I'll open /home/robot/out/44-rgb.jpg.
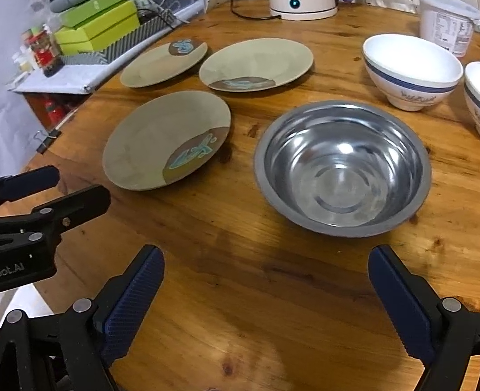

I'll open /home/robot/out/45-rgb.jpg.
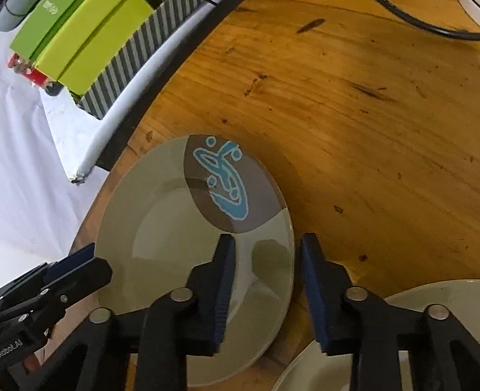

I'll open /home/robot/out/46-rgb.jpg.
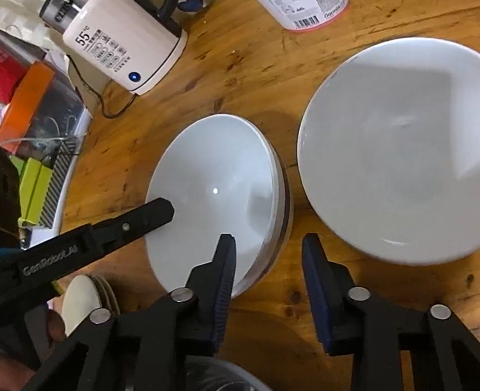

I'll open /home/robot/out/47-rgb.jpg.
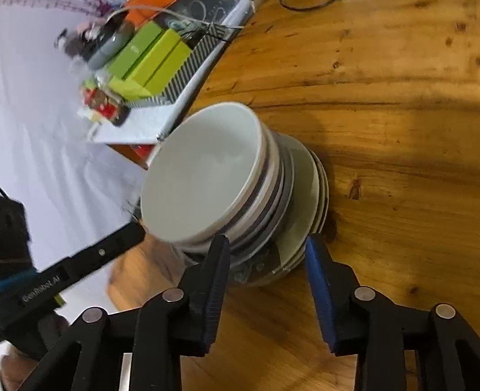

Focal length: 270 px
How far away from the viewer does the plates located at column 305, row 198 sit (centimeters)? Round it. 20
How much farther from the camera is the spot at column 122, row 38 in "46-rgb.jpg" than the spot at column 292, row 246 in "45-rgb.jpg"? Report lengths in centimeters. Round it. 21
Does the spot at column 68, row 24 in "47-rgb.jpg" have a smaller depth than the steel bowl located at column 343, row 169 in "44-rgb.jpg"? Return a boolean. False
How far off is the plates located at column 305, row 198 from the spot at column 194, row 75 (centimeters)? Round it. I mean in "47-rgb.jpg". 46
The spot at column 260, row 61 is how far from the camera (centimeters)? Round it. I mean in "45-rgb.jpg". 18
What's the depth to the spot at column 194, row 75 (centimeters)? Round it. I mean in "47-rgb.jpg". 55
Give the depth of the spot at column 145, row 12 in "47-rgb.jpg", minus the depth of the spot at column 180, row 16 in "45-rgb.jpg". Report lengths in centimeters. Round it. 27
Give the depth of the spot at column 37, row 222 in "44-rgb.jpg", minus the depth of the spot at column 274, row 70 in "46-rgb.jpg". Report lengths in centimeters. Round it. -14
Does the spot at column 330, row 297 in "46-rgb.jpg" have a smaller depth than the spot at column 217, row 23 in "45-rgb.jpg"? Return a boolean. True
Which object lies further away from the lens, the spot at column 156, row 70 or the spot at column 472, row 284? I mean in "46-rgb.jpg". spot at column 156, row 70
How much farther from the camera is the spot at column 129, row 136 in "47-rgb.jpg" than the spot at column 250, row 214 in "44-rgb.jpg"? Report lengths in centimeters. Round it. 43
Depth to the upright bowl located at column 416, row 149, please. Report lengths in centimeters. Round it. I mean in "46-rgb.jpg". 13
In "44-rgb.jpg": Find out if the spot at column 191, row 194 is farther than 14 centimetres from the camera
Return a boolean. True
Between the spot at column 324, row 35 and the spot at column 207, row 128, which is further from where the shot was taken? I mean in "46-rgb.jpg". spot at column 324, row 35
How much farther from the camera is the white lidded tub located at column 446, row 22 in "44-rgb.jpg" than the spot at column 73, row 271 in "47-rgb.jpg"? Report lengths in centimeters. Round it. 9
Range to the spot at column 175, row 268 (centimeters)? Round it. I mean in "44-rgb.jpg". 20
